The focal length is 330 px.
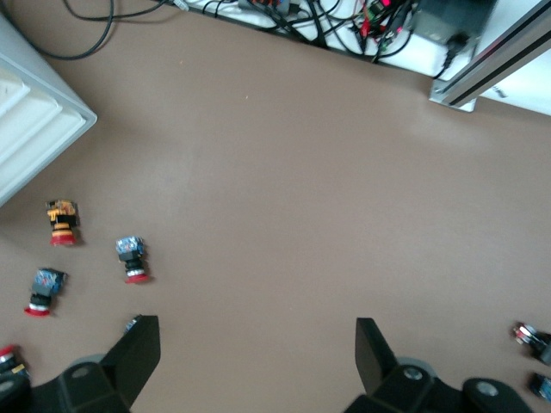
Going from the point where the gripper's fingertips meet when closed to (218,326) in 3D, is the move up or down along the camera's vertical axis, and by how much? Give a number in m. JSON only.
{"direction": "down", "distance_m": 0.141}

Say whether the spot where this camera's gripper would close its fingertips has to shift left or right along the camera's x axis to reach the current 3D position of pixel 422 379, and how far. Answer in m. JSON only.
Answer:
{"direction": "right", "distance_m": 0.054}

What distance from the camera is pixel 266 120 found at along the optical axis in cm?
60.4

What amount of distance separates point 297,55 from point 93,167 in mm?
423

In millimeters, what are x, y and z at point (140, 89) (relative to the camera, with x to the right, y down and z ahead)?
(-251, -220, 606)

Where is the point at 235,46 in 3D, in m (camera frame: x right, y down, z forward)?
(-0.079, -0.303, 0.611)

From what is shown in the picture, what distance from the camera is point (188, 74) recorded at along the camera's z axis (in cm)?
60.8

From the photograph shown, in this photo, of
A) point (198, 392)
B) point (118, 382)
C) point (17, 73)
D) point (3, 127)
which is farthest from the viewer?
point (198, 392)

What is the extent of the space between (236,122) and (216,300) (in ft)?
1.049

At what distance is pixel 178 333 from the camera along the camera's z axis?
581mm

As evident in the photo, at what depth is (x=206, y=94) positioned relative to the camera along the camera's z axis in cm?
60.6

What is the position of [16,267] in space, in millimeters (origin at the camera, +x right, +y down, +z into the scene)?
(-465, 101, 588)

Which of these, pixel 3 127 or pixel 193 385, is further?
pixel 193 385

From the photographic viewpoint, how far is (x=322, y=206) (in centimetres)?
59.6

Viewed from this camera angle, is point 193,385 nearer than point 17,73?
No

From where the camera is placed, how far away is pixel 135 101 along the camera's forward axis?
605 mm

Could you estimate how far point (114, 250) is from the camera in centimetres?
58.9

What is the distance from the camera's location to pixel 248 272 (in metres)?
0.589

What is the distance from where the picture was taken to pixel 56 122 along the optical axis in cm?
54.6

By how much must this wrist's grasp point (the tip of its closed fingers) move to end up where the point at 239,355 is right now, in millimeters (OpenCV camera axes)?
(-57, 192, 415)

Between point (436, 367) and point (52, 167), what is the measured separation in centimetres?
77.4

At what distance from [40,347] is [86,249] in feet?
0.614

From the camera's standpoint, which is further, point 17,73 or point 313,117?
point 313,117

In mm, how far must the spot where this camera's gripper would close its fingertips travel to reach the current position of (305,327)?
447

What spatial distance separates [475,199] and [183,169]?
1.732 feet

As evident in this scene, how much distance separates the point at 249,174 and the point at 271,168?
41mm

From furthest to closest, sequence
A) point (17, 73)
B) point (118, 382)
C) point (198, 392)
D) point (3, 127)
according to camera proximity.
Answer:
point (198, 392)
point (3, 127)
point (17, 73)
point (118, 382)
